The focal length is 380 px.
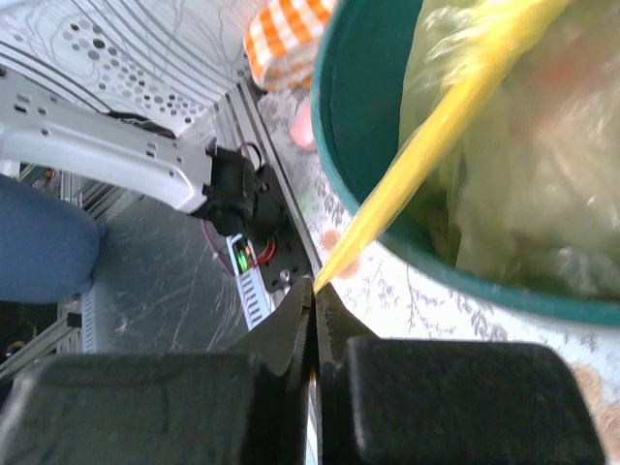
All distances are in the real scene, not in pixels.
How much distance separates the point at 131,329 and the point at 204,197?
0.373 meters

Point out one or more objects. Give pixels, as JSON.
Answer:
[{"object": "bag", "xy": [542, 165]}]

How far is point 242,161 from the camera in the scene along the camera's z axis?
0.443 meters

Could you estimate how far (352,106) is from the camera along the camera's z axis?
0.203 metres

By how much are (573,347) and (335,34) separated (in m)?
0.317

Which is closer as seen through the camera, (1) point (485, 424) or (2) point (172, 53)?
(1) point (485, 424)

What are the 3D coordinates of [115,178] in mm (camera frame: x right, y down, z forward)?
(-194, -59, 370)

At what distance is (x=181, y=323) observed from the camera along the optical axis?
1.922 ft

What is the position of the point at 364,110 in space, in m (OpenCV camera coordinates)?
(0.030, -0.071, 0.210)

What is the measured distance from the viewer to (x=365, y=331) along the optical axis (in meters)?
0.090

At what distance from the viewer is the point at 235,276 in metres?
0.557

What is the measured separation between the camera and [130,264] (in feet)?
2.320

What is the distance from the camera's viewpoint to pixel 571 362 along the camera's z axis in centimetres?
31.8

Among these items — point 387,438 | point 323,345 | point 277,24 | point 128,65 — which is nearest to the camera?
point 387,438

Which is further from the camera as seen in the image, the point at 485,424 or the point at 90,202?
the point at 90,202

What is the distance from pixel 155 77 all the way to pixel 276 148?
264 millimetres

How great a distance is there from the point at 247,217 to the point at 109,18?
0.396 meters

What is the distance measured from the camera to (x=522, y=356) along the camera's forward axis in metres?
0.034
